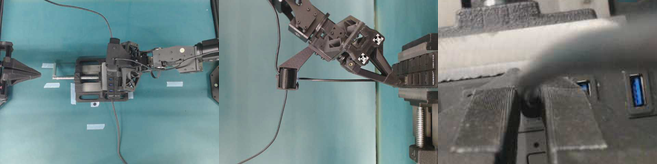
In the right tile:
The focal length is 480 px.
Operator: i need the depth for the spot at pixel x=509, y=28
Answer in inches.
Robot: The spot at pixel x=509, y=28 sits 7.2 inches from the camera.
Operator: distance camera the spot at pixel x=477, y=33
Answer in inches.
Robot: Seen from the camera, the spot at pixel x=477, y=33 lies at a depth of 7.2 inches.
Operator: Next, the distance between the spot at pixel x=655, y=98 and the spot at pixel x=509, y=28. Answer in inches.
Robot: The spot at pixel x=509, y=28 lies at a distance from the spot at pixel x=655, y=98 of about 2.4 inches.
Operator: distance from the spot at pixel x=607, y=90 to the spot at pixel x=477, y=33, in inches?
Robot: The real-world distance between the spot at pixel x=607, y=90 and the spot at pixel x=477, y=33 is approximately 2.2 inches.
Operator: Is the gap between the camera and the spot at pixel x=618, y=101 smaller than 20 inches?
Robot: Yes.
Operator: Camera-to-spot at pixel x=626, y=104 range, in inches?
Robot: Along the camera's viewing axis, the spot at pixel x=626, y=104 is 7.3 inches out.
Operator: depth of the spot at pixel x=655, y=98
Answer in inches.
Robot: The spot at pixel x=655, y=98 appears at a camera distance of 7.2 inches.
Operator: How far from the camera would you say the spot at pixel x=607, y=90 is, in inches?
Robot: The z-distance from the camera to the spot at pixel x=607, y=90 is 7.4 inches.
